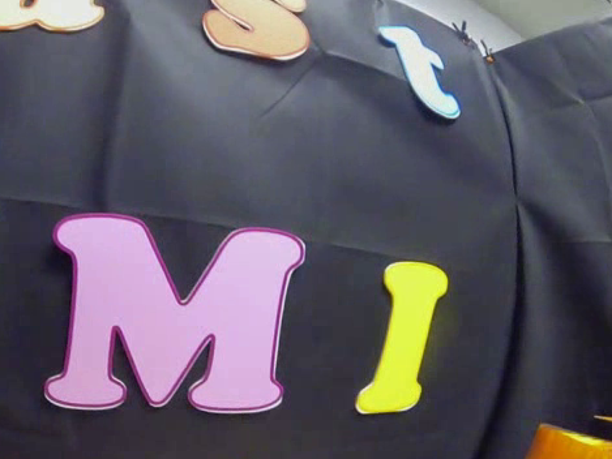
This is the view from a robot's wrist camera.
The point at [443, 180] to the point at [316, 391], how far in m? Digits only.
=> 0.498
Distance of the point at [316, 391] from camera < 0.4 m?
=> No.
In this picture, how far from the camera is the point at [73, 240] in m? Digits only.
=> 0.506
